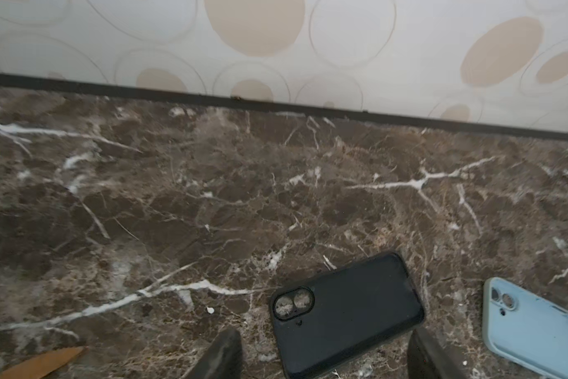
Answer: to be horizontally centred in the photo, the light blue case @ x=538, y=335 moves left.
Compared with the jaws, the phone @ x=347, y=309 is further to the right in the image.
